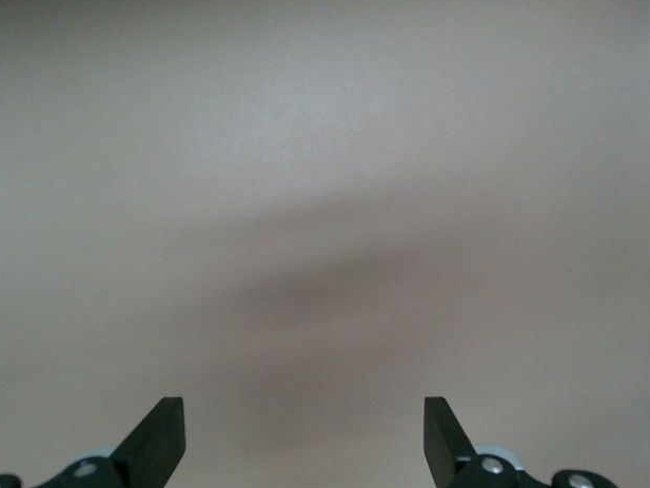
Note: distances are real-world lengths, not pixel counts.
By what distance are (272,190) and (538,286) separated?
1.180ft

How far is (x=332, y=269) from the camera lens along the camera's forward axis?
0.511 meters

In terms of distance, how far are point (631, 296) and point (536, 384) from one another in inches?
6.60

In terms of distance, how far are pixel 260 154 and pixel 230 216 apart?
8.3 cm

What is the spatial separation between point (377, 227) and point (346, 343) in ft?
0.513

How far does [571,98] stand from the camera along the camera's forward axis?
47.4 centimetres

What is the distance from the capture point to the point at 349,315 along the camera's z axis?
52.2 centimetres

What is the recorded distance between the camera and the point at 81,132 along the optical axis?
1.559ft

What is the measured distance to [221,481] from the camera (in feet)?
1.838

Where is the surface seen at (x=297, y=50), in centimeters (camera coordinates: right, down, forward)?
(-3.1, -22.0, 46.6)

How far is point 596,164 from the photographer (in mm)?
490

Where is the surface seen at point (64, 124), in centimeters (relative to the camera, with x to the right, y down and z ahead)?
(-30.0, -13.7, 47.4)

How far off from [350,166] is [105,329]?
1.212ft

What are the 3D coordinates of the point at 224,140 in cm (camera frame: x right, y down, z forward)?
(-11.7, -12.0, 48.0)

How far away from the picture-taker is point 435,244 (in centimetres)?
50.6

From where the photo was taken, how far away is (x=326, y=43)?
0.464m

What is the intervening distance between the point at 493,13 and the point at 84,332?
2.043ft

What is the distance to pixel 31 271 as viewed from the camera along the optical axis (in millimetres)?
500
